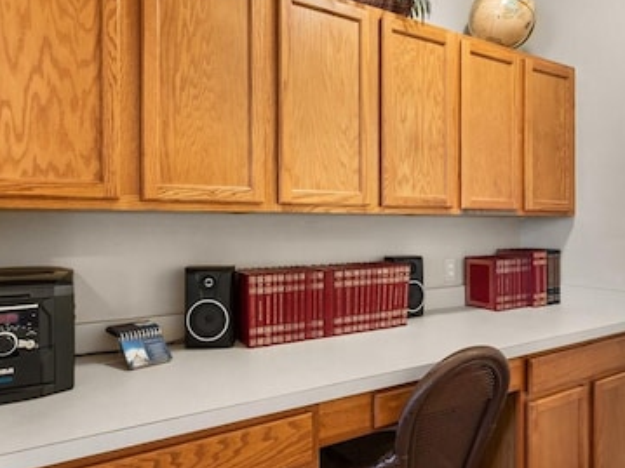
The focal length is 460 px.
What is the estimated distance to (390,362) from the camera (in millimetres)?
1461

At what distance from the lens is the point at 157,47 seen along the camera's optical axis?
137cm

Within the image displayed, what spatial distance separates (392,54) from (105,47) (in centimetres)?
107

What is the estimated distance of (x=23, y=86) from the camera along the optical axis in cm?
121

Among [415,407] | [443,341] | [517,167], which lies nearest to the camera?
[415,407]

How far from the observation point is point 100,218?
5.23 ft

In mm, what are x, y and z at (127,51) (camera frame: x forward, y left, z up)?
(1345, 537, 530)

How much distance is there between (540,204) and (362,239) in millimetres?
927

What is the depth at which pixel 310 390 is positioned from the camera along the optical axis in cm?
123

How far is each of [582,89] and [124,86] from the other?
230cm

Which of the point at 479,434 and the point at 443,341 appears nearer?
the point at 479,434

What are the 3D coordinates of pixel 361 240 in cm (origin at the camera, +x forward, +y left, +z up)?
(219, -23, -3)

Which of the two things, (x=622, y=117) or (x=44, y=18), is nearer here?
(x=44, y=18)

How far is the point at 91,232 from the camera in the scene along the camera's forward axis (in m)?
1.58

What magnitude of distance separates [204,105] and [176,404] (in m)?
0.89

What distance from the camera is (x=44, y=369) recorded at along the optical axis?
3.83 ft

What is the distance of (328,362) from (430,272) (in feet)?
3.66

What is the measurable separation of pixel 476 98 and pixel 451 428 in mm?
1440

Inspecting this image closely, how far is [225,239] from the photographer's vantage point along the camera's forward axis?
1.83 meters

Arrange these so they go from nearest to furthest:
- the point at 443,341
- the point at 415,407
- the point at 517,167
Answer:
the point at 415,407 → the point at 443,341 → the point at 517,167

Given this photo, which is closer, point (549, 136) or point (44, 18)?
point (44, 18)

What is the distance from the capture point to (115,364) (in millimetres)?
1451

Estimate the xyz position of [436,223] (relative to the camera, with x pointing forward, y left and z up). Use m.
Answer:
(2.42, -0.64, 0.05)
